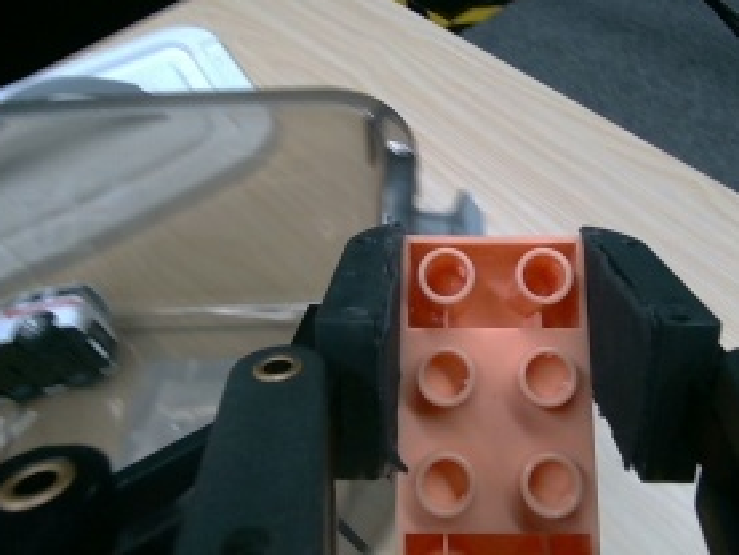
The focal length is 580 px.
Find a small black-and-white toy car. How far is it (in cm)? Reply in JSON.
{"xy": [33, 348], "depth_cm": 25.4}
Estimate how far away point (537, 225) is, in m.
0.335
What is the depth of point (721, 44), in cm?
141.5
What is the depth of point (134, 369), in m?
0.289
